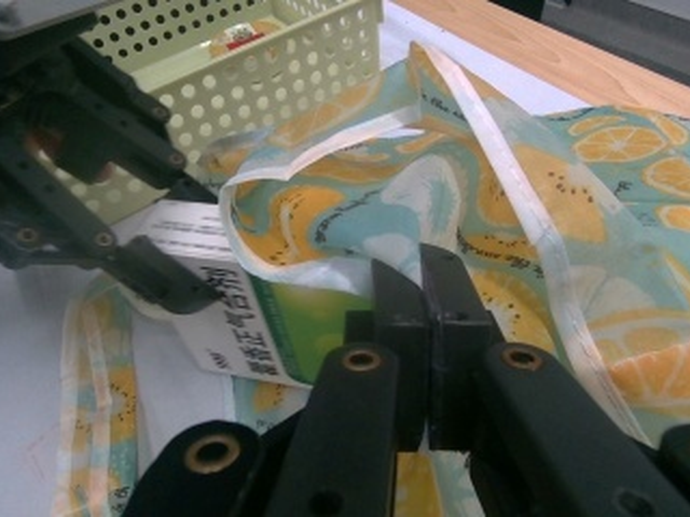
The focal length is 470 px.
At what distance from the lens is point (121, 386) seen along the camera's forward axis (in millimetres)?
260

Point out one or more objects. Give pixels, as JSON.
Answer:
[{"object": "white hem", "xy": [346, 138]}]

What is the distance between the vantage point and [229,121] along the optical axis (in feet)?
1.10

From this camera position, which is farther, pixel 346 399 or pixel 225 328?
pixel 225 328

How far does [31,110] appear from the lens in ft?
0.60

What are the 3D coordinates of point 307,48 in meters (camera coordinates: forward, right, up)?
(0.327, -0.026, 0.146)

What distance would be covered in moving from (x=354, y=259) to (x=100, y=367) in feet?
0.68

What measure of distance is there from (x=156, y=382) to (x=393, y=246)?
0.640 feet

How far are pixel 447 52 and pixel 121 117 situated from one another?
31.4 cm

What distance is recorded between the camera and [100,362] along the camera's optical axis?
272mm

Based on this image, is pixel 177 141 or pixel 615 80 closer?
pixel 177 141

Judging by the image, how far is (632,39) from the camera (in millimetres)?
1434

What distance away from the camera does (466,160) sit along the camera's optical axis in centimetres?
15.1

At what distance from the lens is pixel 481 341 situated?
0.08 metres

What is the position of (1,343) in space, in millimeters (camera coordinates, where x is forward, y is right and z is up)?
(292, -206, -51)

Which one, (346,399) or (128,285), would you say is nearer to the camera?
(346,399)

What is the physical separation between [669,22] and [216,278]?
1747mm

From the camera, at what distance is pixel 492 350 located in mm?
73
